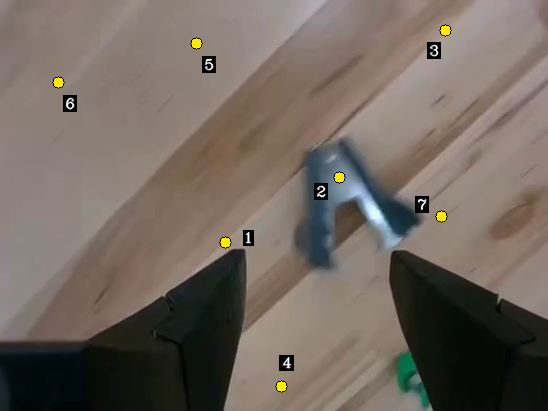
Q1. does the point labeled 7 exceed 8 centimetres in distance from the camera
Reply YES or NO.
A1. YES

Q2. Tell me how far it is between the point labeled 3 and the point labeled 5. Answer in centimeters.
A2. 10.6

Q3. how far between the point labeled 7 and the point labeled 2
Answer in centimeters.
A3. 7.2

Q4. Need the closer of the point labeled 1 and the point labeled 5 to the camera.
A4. point labeled 5

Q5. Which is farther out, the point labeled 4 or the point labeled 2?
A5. point labeled 4

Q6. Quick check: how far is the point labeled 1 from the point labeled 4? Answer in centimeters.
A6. 9.9

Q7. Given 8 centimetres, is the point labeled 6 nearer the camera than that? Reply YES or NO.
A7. NO

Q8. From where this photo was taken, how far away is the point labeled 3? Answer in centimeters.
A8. 15.7

